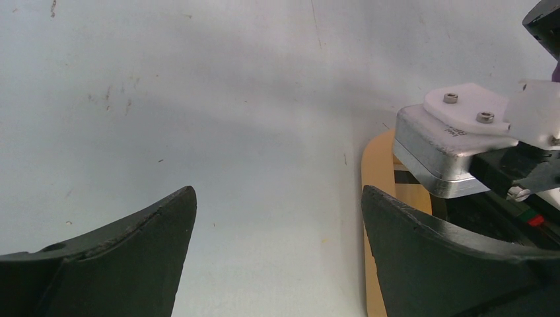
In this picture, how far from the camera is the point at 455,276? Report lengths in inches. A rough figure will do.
around 3in
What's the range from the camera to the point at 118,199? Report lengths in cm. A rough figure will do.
around 17cm
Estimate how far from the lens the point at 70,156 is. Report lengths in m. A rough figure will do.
around 0.17m
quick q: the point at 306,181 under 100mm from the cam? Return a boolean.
false
